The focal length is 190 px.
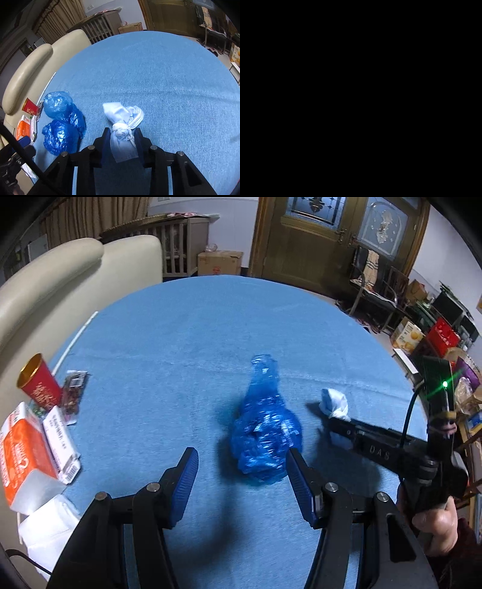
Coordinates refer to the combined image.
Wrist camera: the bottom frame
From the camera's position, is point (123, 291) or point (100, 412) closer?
point (100, 412)

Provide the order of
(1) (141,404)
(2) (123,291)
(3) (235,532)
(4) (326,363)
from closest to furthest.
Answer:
(3) (235,532) < (1) (141,404) < (4) (326,363) < (2) (123,291)

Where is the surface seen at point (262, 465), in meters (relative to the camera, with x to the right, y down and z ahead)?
(0.018, 0.049, 0.142)

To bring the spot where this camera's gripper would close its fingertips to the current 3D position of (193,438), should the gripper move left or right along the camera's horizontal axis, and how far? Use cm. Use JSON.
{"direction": "left", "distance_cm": 5.1}

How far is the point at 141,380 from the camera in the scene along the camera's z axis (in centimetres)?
23.2

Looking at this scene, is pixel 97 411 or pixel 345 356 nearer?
pixel 97 411

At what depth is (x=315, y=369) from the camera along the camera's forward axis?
0.278 m

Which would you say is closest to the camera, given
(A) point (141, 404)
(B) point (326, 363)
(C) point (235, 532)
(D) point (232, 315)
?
(C) point (235, 532)

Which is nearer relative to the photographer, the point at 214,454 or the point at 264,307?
the point at 214,454

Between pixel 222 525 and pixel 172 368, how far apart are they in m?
0.210

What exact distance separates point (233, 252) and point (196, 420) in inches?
87.64

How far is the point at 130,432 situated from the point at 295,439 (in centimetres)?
18.2

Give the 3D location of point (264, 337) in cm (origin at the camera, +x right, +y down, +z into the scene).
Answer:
(4.2, -11.5, 30.8)

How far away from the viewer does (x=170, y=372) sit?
0.244 metres

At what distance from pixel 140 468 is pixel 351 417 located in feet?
0.925

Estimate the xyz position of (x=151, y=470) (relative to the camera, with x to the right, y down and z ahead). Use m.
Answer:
(-0.095, 0.070, 0.172)

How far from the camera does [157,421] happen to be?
20.3cm

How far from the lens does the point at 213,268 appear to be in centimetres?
156.8

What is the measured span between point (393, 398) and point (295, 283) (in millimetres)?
2389

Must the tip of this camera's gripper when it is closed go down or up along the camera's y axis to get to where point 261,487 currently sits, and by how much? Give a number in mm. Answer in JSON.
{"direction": "down", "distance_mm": 51}

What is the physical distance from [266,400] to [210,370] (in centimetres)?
12.1

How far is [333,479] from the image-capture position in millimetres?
185

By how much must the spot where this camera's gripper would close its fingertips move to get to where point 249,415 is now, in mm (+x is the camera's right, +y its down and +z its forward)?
(8, -25, 26)

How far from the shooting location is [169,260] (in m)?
1.314

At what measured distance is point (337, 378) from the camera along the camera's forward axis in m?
0.274

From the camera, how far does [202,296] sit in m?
0.382

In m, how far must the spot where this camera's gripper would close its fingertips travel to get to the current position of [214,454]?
0.068
